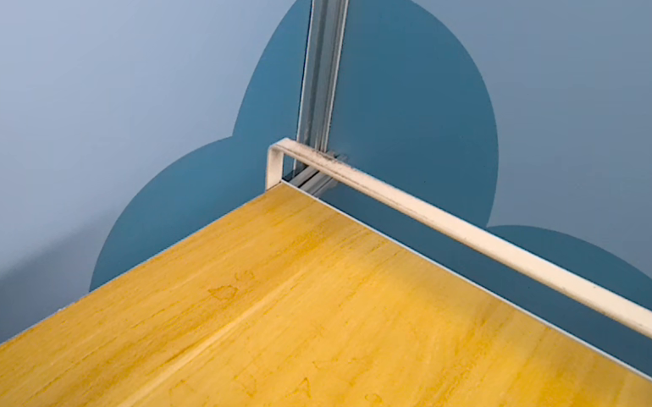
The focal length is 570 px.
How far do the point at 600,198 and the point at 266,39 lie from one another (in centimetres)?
41.2

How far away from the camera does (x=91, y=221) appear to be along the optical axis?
0.498 meters

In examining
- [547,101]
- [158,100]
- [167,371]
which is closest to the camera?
[167,371]

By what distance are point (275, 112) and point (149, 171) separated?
223 millimetres

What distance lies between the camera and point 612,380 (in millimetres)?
236

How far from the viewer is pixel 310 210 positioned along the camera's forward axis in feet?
0.980

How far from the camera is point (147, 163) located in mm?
540

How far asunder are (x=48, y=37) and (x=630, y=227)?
2.071ft

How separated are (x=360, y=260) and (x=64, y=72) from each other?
0.936 ft

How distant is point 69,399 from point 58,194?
301 mm

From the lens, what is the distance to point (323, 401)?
0.683ft

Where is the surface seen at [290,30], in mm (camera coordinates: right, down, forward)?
(-49, -193, 692)

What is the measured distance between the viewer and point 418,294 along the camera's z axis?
10.24 inches

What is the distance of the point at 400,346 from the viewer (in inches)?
9.22

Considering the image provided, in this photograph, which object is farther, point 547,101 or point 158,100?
point 547,101

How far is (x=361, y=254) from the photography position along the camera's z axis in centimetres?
27.7

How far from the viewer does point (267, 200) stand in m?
0.297

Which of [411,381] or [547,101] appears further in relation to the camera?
[547,101]

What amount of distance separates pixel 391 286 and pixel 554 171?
0.508 m

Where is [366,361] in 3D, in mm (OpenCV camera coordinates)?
(13, 58, 225)

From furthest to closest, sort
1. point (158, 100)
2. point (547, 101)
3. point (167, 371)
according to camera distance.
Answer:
point (547, 101), point (158, 100), point (167, 371)

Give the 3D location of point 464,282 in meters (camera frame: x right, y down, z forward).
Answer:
(0.060, 0.034, 0.272)
